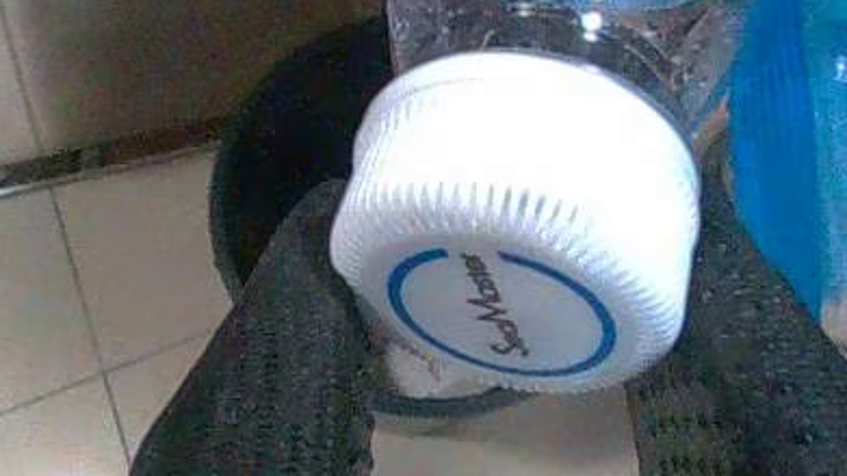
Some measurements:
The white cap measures 3 cm across.
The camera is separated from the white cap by 6 cm.
